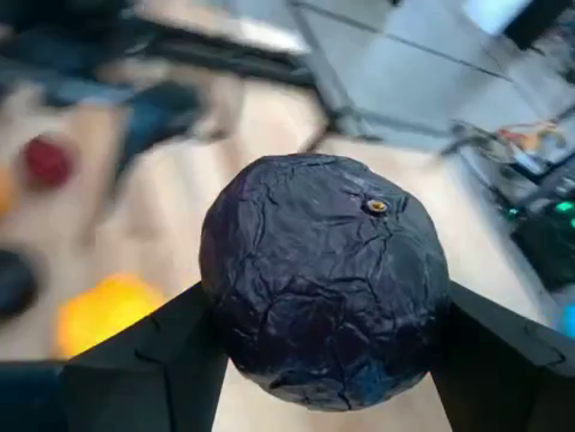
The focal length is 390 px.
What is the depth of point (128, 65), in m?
0.519
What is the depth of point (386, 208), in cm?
8.3
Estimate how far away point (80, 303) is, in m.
0.273
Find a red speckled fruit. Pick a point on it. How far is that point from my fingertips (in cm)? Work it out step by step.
Where the fingertips would meet: at (325, 286), depth: about 10.9 cm
Red speckled fruit: at (49, 162), depth: about 34.4 cm
Ahead = object depth - fingertip depth = 34.4 - 10.9 = 23.5 cm
Right of the fingertips: about -22.2 cm
Down from the fingertips: about -6.9 cm
Straight-line distance = sqrt(ahead^2 + right^2 + down^2) = sqrt(23.5^2 + (-22.2)^2 + (-6.9)^2) = 33.1 cm
